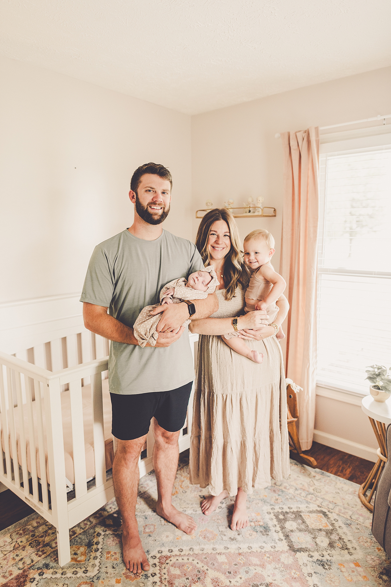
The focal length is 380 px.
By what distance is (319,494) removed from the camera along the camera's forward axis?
2.16 meters

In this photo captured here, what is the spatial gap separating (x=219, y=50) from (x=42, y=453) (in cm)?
221

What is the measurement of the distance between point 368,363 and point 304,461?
0.78 metres

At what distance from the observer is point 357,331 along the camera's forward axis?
256 cm

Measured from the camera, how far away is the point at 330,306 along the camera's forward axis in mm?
2688

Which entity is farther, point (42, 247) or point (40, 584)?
point (42, 247)

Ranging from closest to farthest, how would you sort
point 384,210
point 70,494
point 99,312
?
point 99,312
point 70,494
point 384,210

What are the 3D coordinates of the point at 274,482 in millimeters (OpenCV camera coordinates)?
(472, 1126, 2250)

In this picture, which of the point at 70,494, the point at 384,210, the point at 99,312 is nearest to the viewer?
the point at 99,312

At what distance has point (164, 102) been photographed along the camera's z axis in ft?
9.73

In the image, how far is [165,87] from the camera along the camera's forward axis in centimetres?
262

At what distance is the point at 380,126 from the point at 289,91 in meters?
0.73

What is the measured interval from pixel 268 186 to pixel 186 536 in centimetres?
236

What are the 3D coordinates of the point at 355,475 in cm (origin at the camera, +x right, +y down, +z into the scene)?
(100, 114, 237)

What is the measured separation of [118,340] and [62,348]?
1.25 metres

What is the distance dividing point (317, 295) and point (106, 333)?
169cm

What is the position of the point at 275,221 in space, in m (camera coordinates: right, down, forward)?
(0.61, -0.55, 2.90)

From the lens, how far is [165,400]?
66.3 inches

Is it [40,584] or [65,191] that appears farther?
[65,191]

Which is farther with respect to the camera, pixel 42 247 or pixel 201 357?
pixel 42 247

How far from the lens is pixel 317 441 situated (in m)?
2.79

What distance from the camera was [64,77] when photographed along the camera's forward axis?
2416 mm

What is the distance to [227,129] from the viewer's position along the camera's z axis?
3105mm
